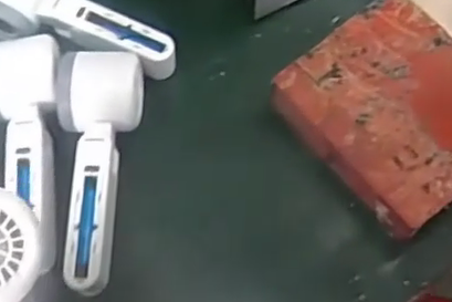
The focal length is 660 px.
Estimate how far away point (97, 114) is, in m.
0.43
